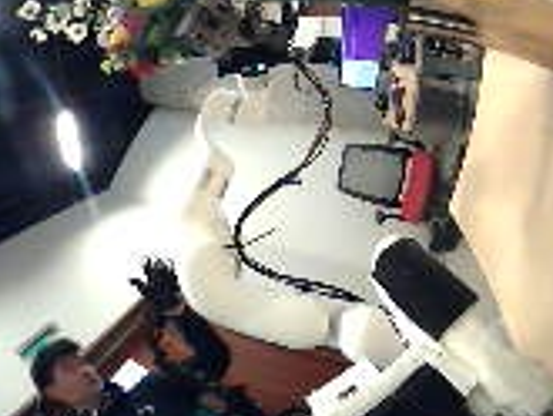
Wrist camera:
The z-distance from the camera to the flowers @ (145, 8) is 0.3 meters.
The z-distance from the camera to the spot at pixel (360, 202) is 2.2 meters.
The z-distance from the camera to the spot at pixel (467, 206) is 0.6 meters.
